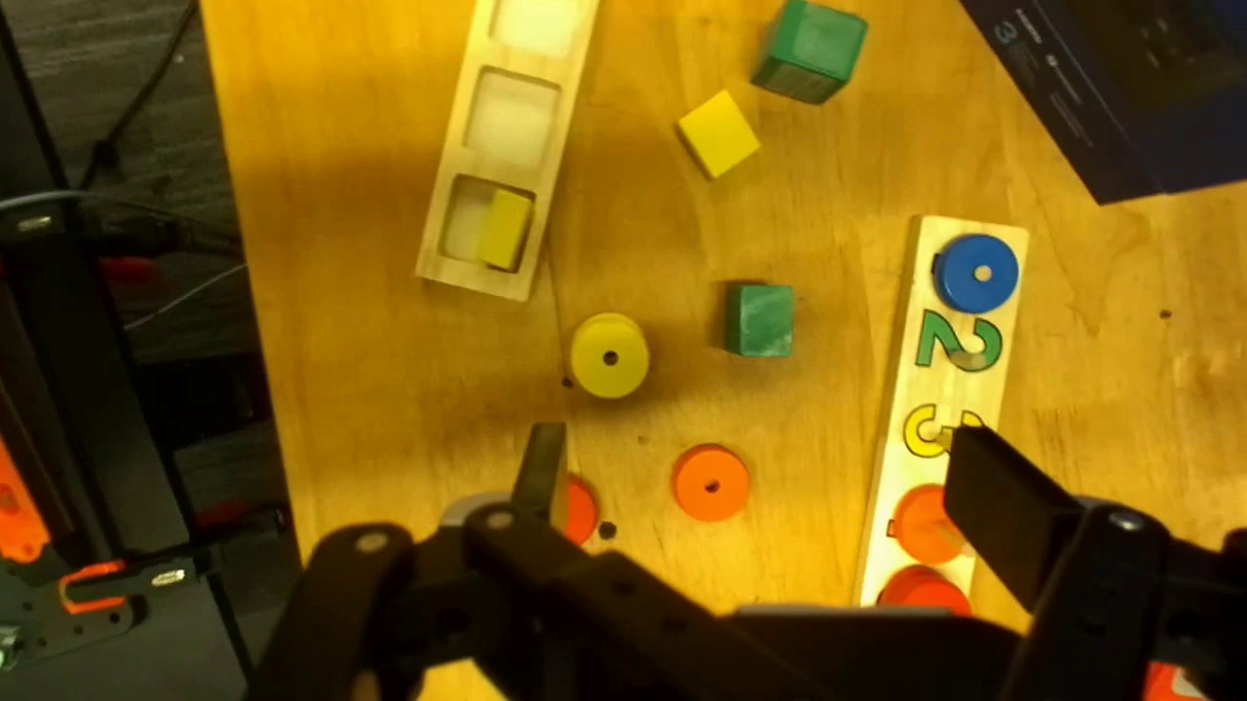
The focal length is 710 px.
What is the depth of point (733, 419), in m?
0.36
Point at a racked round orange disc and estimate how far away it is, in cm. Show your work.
Pixel: (915, 526)
Edge pixels: (908, 492), (937, 565)
Apparent span = √((937 - 908)² + (565 - 492)²) = 79 px
Actual span ≈ 3.8 cm
Distance from the camera = focal length × actual span / apparent span = 710 × 3.8 / 79 = 34.2 cm
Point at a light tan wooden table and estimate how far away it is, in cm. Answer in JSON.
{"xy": [371, 390], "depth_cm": 34.7}
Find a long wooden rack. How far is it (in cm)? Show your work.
Pixel: (936, 387)
Edge pixels: (885, 408), (994, 425)
Apparent span = √((994 - 885)² + (425 - 408)²) = 110 px
Actual span ≈ 5.5 cm
Distance from the camera = focal length × actual span / apparent span = 710 × 5.5 / 110 = 35.5 cm
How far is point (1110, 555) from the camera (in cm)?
10.1
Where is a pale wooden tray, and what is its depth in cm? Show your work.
Pixel: (475, 276)
Edge pixels: (448, 125), (563, 152)
Apparent span = √((563 - 448)² + (152 - 125)²) = 118 px
Actual span ≈ 5.4 cm
Distance from the camera = focal length × actual span / apparent span = 710 × 5.4 / 118 = 32.5 cm
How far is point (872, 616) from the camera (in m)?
0.10
